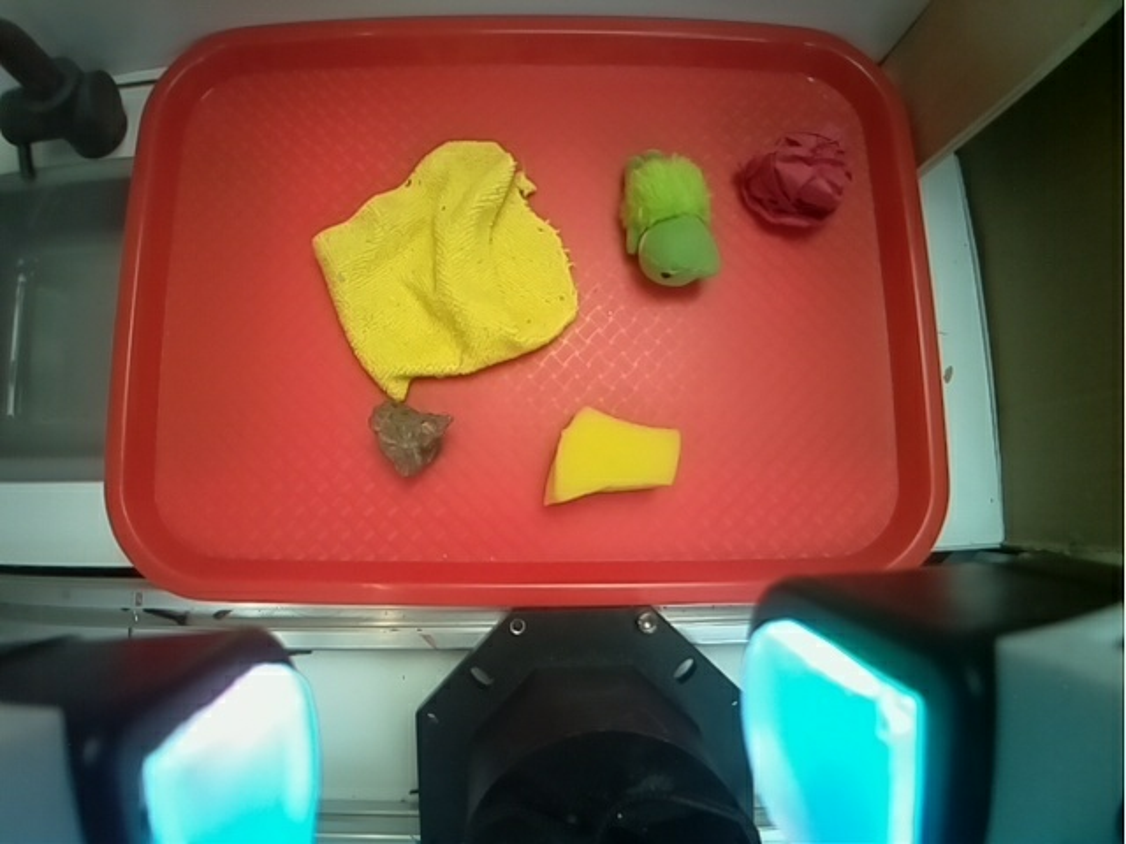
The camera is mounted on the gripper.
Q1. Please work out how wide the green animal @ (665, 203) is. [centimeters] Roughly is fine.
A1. Around 4 cm, I'd say.

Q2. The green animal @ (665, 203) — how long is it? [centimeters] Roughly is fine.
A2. I make the green animal @ (665, 203) about 7 cm.

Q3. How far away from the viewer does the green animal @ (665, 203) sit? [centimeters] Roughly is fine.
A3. It's 27 cm away.

